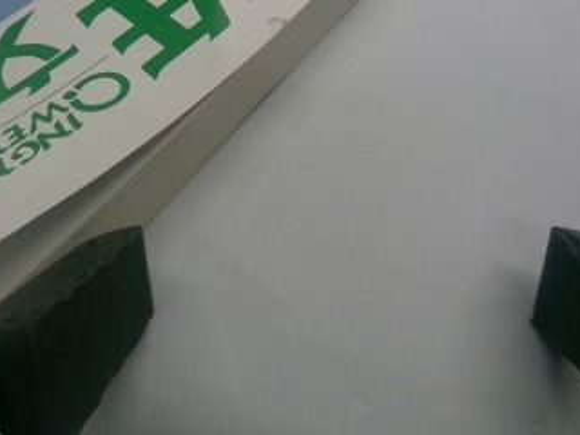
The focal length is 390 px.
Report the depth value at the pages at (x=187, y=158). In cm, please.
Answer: 11.0
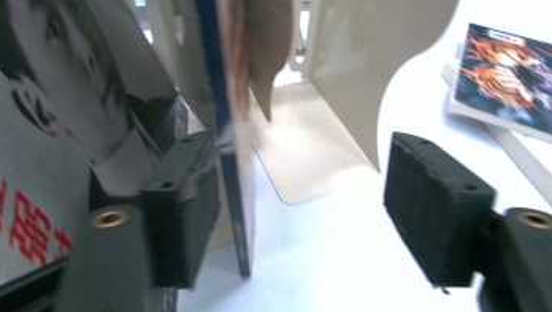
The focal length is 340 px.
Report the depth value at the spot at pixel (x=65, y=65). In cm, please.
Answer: 14.0
